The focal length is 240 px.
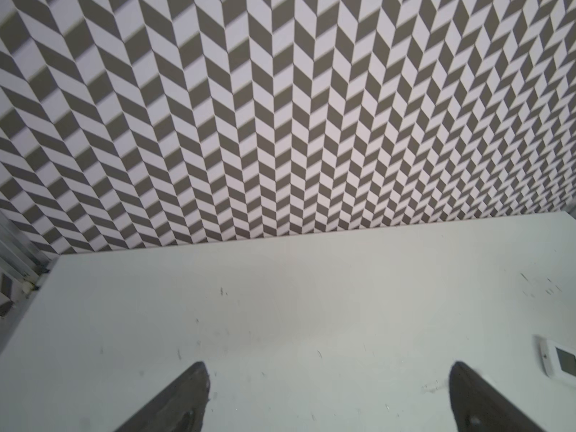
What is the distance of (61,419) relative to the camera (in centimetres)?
28.1

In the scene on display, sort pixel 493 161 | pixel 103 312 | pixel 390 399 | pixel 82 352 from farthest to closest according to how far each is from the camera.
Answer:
pixel 493 161
pixel 103 312
pixel 82 352
pixel 390 399

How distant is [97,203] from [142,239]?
0.08 m

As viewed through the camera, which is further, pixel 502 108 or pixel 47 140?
pixel 502 108

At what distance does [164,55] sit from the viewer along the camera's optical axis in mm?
312

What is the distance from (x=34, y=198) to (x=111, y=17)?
26.6 cm

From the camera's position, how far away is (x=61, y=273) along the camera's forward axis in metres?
0.42

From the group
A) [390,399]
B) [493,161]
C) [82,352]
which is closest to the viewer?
[390,399]

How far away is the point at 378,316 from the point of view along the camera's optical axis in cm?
36.0

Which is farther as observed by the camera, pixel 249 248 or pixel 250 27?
pixel 249 248

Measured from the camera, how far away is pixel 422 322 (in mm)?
352

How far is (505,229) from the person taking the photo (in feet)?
1.72

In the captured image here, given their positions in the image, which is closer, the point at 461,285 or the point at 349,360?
the point at 349,360

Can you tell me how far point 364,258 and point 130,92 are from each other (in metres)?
0.41

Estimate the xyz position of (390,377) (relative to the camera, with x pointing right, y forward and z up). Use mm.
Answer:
(137, 298, -202)

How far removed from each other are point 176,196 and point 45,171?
15.5 cm

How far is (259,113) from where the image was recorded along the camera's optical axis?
1.176 feet

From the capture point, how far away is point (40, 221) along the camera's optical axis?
41.9 centimetres

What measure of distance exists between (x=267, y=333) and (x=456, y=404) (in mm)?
296

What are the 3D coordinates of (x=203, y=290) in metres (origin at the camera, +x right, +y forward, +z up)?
(-0.129, 0.395, -0.113)

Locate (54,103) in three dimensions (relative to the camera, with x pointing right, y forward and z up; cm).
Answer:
(-26.9, 33.2, 12.1)

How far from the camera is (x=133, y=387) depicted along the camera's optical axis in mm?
300

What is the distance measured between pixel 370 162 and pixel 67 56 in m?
0.41
